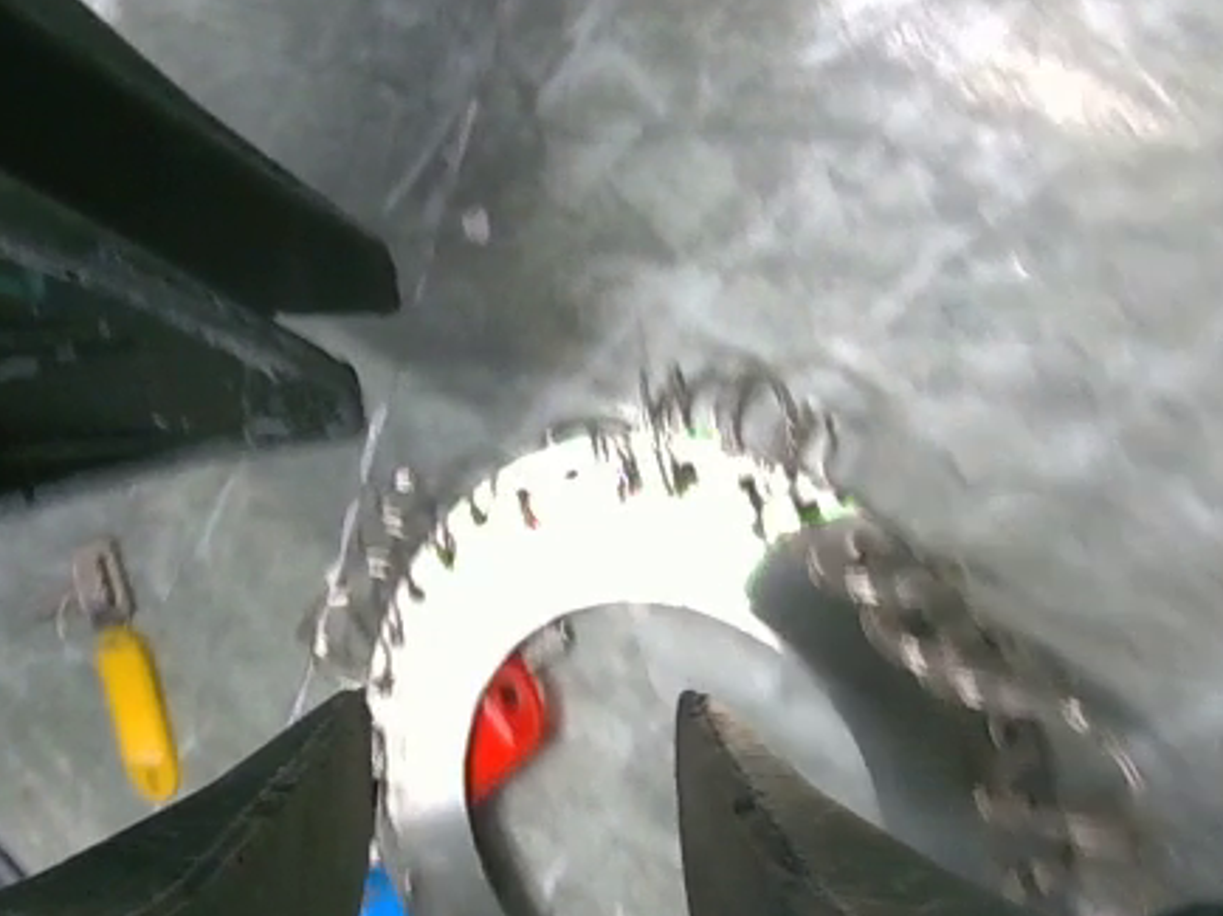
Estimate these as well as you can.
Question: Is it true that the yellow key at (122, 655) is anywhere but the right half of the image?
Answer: Yes.

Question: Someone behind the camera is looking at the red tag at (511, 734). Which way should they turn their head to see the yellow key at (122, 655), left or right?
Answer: Left.

